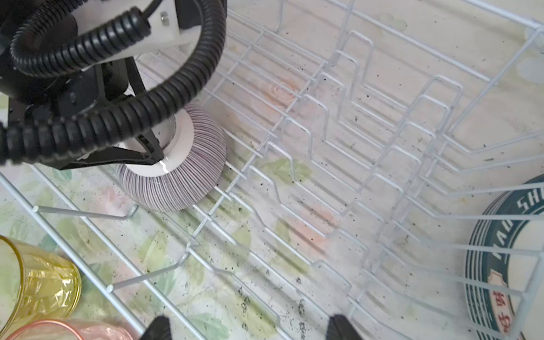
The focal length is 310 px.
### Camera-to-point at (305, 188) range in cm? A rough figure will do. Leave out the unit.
33

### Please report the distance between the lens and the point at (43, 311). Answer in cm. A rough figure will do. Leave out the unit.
25

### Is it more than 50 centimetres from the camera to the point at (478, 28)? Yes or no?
No

